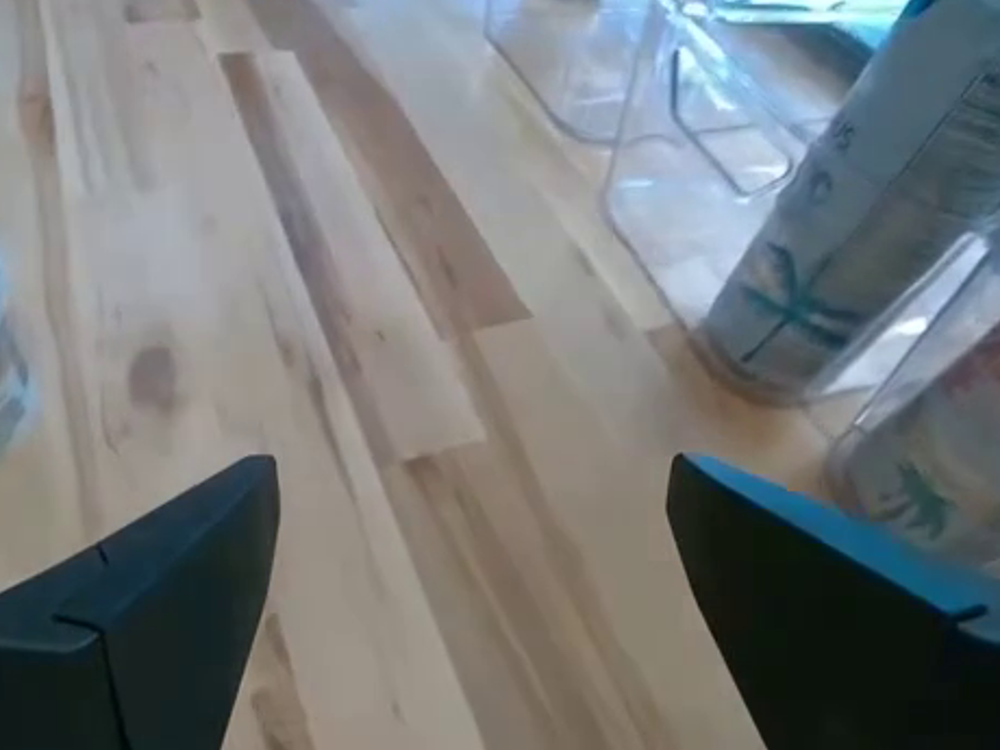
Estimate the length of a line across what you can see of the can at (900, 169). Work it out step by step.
Real size ≈ 5.0 cm
Opposite edges: (830, 122), (976, 221)
Size in pixels = √((976 − 830)² + (221 − 122)²) = 176 px
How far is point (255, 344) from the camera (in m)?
0.272
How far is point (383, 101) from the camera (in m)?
0.391
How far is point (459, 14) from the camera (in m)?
0.469
